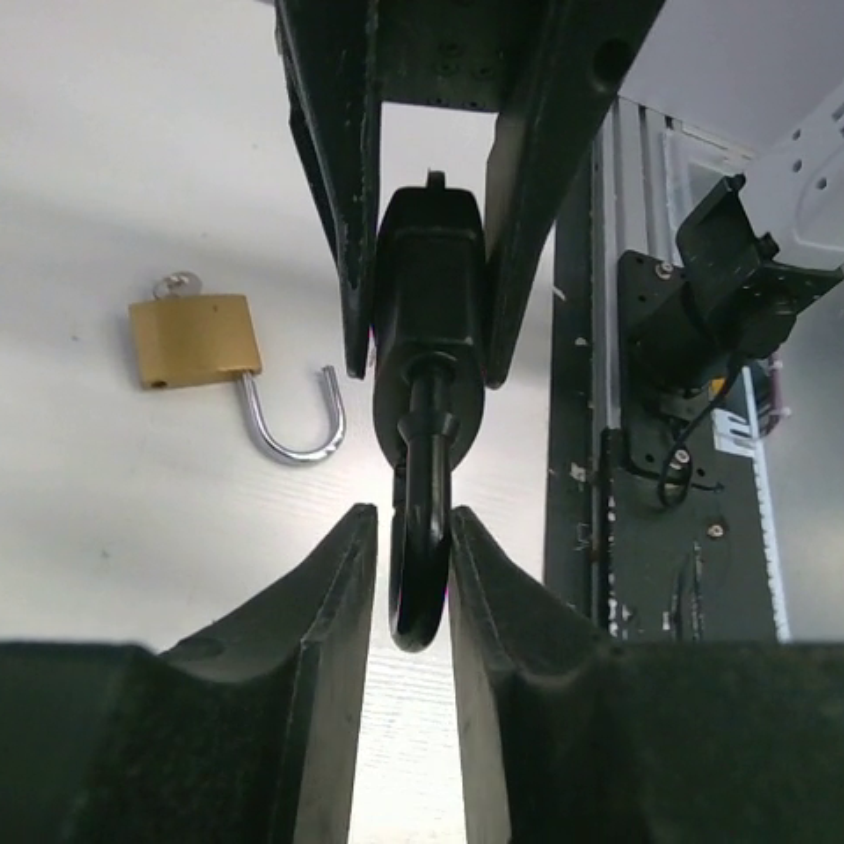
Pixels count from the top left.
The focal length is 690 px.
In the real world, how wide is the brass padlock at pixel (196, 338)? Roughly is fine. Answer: Roughly 7 centimetres.
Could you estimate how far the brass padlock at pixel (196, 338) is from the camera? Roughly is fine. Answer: Roughly 39 centimetres.
